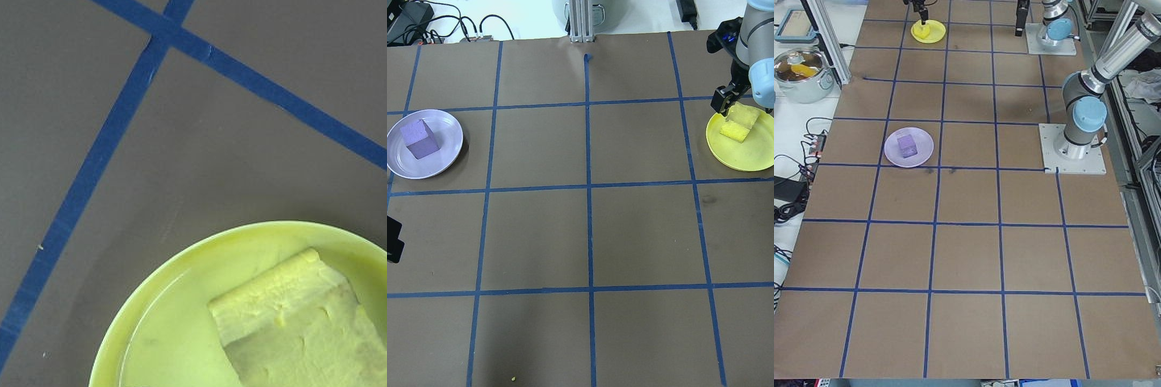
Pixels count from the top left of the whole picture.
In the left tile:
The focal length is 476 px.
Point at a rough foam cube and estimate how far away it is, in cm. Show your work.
Location: (309, 368)
Edges: (242, 386), (369, 317)
Apparent size = sqrt((369 - 242)^2 + (386 - 317)^2) = 145 px
True size ≈ 5.8 cm
Distance from the camera = focal length * true size / apparent size = 476 * 5.8 / 145 = 19.0 cm
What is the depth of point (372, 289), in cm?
25.1
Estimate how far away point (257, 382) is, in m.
0.190
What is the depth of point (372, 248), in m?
0.237
